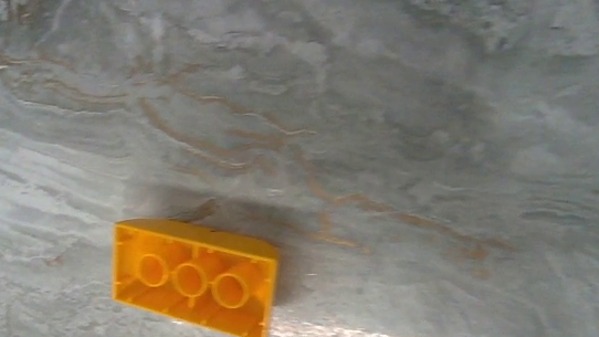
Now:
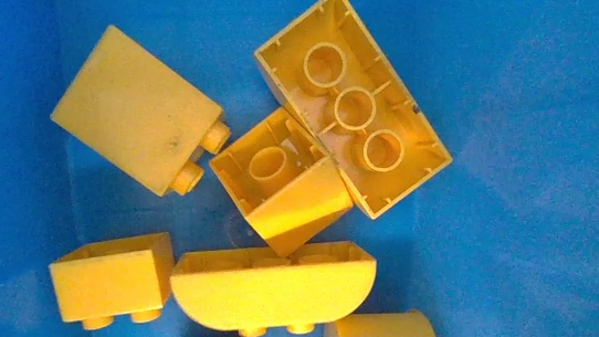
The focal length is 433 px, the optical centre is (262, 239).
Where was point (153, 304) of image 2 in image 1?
out of view
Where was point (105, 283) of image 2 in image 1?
out of view
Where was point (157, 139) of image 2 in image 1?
out of view
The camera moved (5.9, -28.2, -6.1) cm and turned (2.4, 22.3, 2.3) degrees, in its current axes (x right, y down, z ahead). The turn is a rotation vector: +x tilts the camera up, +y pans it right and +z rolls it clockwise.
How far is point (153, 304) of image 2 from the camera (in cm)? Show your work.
In image 1: out of view, so can't triangulate
Depth by eye ≈ 13.1 cm
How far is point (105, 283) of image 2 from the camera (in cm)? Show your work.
In image 1: out of view, so can't triangulate
Depth by eye ≈ 13.0 cm
